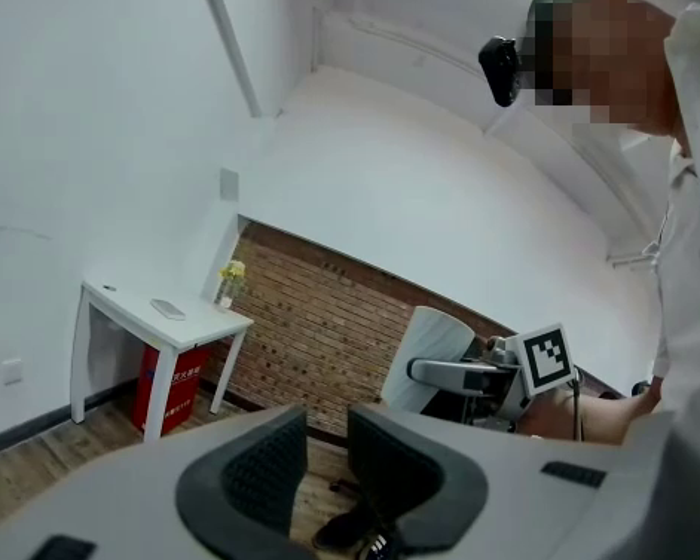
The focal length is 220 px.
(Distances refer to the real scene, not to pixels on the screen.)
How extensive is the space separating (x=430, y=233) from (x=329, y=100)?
4.519 ft

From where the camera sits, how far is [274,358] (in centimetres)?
154.2

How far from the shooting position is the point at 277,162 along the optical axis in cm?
152.8

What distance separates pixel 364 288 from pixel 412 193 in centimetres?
78.1

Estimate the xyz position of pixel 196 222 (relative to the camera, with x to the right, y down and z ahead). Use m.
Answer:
(-0.991, -0.401, 1.270)

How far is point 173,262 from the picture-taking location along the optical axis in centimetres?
116.3

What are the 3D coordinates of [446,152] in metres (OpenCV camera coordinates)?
(0.791, -1.047, 1.668)

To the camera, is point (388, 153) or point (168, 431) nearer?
point (168, 431)

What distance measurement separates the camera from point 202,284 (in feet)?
4.446

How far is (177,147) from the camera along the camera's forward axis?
88.4 centimetres

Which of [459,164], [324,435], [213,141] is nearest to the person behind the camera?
[213,141]

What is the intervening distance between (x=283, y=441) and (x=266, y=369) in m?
1.675

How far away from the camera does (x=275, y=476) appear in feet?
0.240

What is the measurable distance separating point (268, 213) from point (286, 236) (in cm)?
22.6

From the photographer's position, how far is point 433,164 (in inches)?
64.53

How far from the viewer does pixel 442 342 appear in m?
0.231

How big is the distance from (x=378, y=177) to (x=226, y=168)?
3.437 ft

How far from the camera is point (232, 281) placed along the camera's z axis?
1198mm

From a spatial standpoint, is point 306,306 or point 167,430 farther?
point 306,306

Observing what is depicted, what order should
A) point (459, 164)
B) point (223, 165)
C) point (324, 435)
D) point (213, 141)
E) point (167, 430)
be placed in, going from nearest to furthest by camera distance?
1. point (167, 430)
2. point (213, 141)
3. point (223, 165)
4. point (324, 435)
5. point (459, 164)

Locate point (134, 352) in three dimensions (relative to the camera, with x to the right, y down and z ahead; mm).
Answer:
(-1308, 419, 972)

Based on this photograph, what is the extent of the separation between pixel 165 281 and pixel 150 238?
1.076 ft
